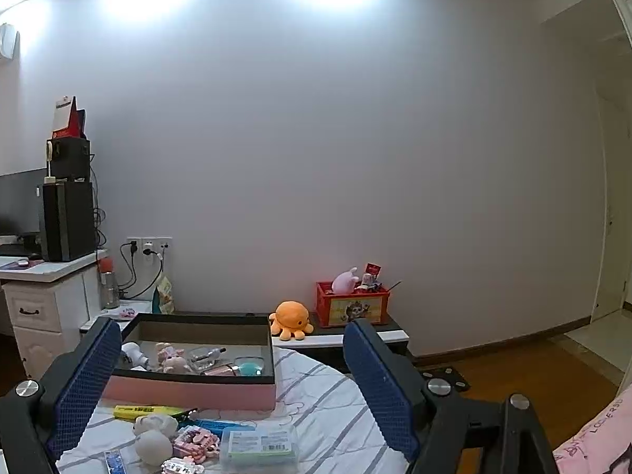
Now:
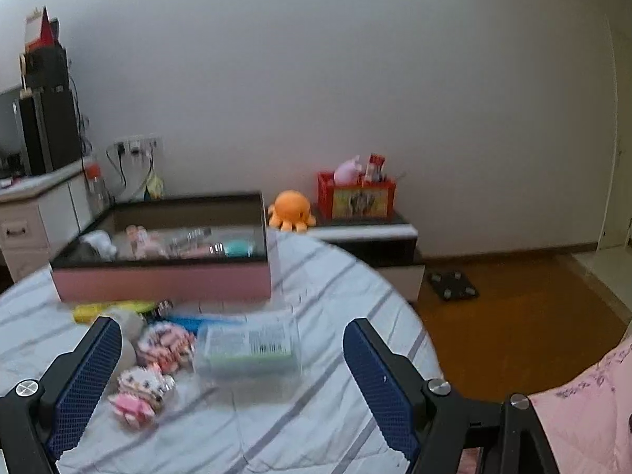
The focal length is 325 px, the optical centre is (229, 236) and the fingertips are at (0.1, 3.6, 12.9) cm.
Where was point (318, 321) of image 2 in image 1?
[311, 427]
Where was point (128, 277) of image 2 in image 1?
[160, 386]
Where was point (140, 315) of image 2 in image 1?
[173, 418]
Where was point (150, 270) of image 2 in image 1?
[178, 382]
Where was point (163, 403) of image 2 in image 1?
out of view
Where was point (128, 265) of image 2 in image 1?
[160, 376]
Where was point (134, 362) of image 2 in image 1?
[172, 453]
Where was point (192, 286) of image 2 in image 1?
[213, 398]
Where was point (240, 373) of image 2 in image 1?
[254, 464]
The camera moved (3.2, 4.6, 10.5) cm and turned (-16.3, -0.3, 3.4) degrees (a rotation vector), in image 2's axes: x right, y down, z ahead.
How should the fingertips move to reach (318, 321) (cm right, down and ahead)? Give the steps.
In image 1: (311, 427)
Lens distortion: too large to triangulate
Depth ≈ 31.5 cm
Right of the camera ≈ 9.0 cm
Down from the camera ≈ 8.6 cm
Offset = (right, down, depth) - fingertips = (9.0, 8.6, 31.5) - (0.1, 3.6, 12.9) = (8.9, 5.0, 18.6) cm
If I closed now, would that point be between the fingertips? no
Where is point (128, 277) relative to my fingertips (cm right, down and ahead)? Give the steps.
In image 1: (160, 386)
Lens distortion: large, but it has little effect on this depth
Without the rotation = (160, 386) rotated by (16.3, 0.3, -3.4) degrees = (173, 288)
Disparity in x = 173 - 128 = 45 px
Pixels from centre = 173 - 229 = -56 px
Depth = (focal length × move right - pixels from centre × move ahead) / disparity = (325 × 3.2 - (-56) × 10.5) / 45 = (1040 - (-588)) / 45 = 1628 / 45 = 36.2 cm
Right of the camera ≈ -11.7 cm
Down from the camera ≈ 4.7 cm
Offset = (right, down, depth) - fingertips = (-11.7, 4.7, 36.2) - (0.1, 3.6, 12.9) = (-11.8, 1.1, 23.3) cm
If I closed now, would that point be between the fingertips? no
